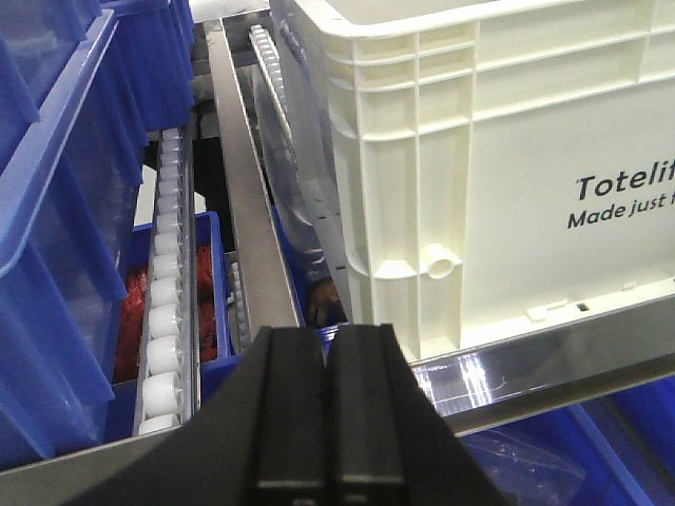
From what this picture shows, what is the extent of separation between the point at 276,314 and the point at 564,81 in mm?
241

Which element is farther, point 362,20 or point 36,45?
point 362,20

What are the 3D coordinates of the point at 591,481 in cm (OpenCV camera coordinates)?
(36.3, 33.9, 71.3)

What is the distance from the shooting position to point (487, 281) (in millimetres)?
331

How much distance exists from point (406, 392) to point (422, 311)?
238 millimetres

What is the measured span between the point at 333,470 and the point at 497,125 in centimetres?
22.3

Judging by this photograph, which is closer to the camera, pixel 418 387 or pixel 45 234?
pixel 418 387

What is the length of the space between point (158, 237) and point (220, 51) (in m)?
0.560

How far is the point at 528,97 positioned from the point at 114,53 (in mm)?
451

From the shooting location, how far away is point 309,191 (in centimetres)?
51.7

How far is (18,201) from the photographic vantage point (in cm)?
25.6

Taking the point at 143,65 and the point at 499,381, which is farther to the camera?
the point at 143,65

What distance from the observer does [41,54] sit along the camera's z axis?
387 mm

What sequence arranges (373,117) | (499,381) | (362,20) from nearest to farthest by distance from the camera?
(373,117)
(499,381)
(362,20)

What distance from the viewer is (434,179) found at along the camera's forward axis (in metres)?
0.275

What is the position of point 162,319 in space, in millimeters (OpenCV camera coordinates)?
(-129, 71, 423)

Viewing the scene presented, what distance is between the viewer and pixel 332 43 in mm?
232

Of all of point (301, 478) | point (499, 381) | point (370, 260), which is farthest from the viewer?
point (499, 381)

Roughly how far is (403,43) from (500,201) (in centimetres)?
11.5

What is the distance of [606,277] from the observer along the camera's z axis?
1.176ft

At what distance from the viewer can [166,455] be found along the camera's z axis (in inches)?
2.86

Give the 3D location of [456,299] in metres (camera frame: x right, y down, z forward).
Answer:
(0.082, 0.042, 0.323)

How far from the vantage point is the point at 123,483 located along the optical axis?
0.065 meters
